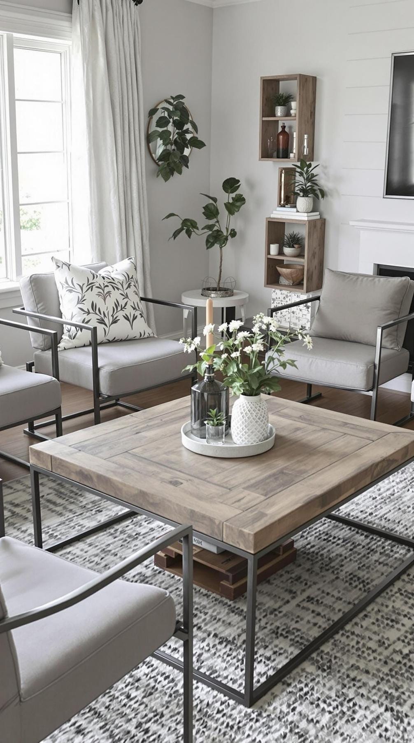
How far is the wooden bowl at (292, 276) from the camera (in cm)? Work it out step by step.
Edge pixels: (276, 270), (304, 270)
True span ≈ 20.7 cm
Span in the image = 304 - 276 = 28 px
Focal length ≈ 750 px
Depth = focal length · true span / span in the image = 750 · 20.7 / 28 = 554.5 cm
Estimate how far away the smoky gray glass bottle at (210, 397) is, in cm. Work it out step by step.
Edge pixels: (205, 369), (205, 437)
True span ≈ 23.7 cm
Span in the image = 437 - 369 = 68 px
Depth = focal length · true span / span in the image = 750 · 23.7 / 68 = 261.4 cm
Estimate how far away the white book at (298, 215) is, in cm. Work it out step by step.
Edge pixels: (271, 214), (320, 216)
True span ≈ 35.9 cm
Span in the image = √((320 - 271)² + (216 - 214)²) = 49 px
Depth = focal length · true span / span in the image = 750 · 35.9 / 49 = 549.5 cm
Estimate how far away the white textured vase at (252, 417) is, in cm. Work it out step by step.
Edge pixels: (249, 396), (249, 445)
True span ≈ 16.7 cm
Span in the image = 445 - 396 = 49 px
Depth = focal length · true span / span in the image = 750 · 16.7 / 49 = 255.6 cm
